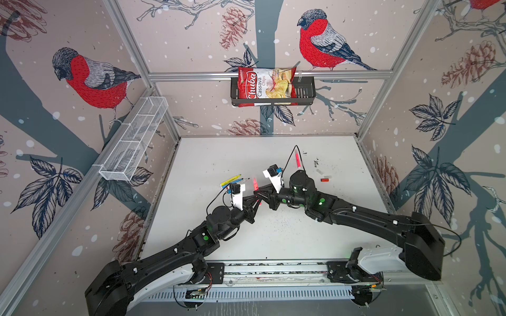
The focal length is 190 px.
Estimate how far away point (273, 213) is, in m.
0.914
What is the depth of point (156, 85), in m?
0.993
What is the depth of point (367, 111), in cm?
113.1
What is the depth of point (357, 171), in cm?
106.1
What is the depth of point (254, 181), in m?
0.703
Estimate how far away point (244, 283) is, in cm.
73.0
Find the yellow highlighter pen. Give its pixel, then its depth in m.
(234, 177), 1.024 m
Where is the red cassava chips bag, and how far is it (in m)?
(253, 82), 0.891 m
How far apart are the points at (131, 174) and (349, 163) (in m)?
1.060
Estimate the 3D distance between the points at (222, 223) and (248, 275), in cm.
34.6
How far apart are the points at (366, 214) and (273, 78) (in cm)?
65.8
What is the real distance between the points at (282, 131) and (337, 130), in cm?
35.9
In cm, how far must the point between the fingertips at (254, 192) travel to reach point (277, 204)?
10.4
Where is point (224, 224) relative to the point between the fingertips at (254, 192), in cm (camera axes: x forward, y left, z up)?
-16.6, 8.4, -6.0
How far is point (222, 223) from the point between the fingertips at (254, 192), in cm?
20.2
